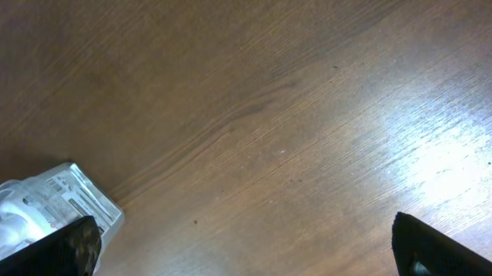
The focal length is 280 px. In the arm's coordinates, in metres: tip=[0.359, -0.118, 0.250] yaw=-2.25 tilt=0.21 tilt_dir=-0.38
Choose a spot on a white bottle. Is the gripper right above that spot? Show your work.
White bottle: pixel (33, 205)
Spot straight below the gripper: (250, 110)
Offset right in the image ≈ -0.224 m
Offset up in the image ≈ -0.089 m
Image right, in the arm's axes = (cos(yaw), sin(yaw)) = (cos(-2.25), sin(-2.25)) = (-0.628, -0.778)
Image up, in the arm's axes = (-sin(yaw), cos(yaw)) = (0.778, -0.628)
Move = offset right × image right + offset up × image up = -0.224 × (-0.628, -0.778) + (-0.089) × (0.778, -0.628) = (0.071, 0.230) m
Target = tip + move = (0.359, -0.118) + (0.071, 0.230) = (0.430, 0.112) m
Distance to move = √(0.071² + 0.230²) = 0.241 m
Lined up (within 0.02 m)? 0.241 ≥ 0.02, so no
